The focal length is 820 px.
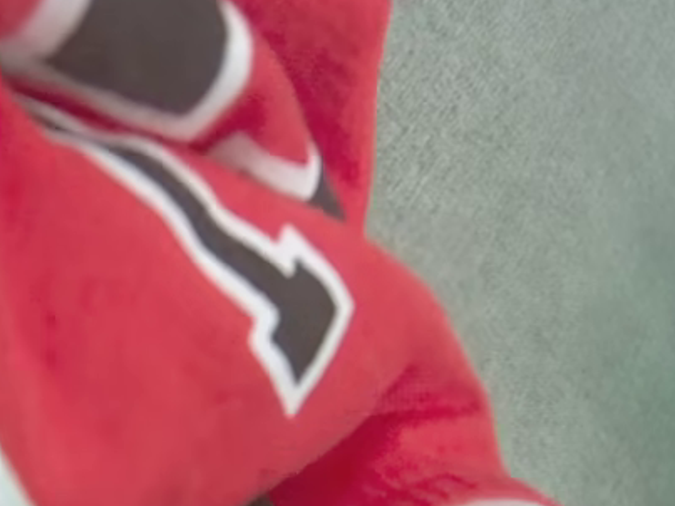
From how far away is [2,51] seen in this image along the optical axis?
73mm

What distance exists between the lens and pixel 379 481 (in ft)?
0.37

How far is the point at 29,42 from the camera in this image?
7.5 cm

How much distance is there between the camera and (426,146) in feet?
0.56

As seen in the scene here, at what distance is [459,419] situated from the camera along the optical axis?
0.396ft

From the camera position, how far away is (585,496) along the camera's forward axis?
18.2 cm

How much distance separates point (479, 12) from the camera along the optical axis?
19.4cm

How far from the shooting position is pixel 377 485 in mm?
111

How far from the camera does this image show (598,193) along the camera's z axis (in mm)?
209
